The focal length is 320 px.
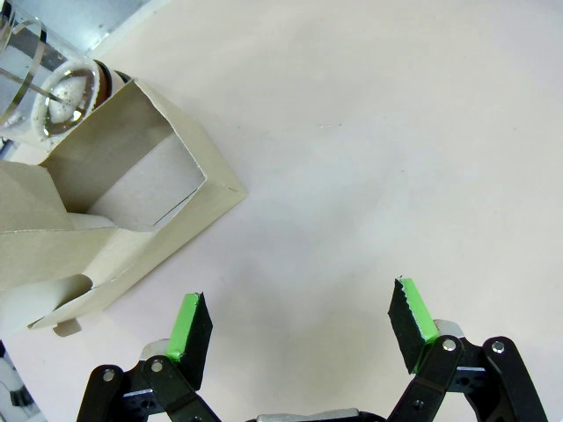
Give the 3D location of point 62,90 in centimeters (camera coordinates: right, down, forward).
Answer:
(-14.2, -8.2, 16.1)

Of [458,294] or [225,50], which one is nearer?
[458,294]

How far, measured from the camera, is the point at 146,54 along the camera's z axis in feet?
0.880

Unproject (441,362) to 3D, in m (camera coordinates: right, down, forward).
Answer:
(0.049, 0.045, 0.082)

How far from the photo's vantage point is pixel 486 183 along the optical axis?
8.66 inches

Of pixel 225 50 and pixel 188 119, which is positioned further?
pixel 225 50

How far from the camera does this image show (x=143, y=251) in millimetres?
193

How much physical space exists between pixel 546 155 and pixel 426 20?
165 mm

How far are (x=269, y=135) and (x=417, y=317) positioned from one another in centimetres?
18.1

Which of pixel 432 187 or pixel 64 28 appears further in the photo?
pixel 64 28

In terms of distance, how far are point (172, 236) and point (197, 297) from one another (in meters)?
0.092

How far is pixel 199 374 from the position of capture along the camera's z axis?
108mm

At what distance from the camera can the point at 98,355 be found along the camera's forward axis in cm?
25.7

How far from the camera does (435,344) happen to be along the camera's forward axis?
0.301ft

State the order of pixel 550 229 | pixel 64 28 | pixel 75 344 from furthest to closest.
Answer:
1. pixel 64 28
2. pixel 75 344
3. pixel 550 229

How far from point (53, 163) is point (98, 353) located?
189 mm

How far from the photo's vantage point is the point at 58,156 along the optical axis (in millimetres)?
180

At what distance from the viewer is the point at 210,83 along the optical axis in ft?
0.840

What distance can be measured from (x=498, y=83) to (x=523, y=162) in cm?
7.4

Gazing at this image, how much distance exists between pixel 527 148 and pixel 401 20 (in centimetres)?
15.9

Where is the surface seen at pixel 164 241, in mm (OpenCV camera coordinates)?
(-78, 17, 202)

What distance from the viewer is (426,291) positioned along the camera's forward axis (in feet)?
0.730

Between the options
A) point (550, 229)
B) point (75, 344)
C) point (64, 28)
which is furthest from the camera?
point (64, 28)
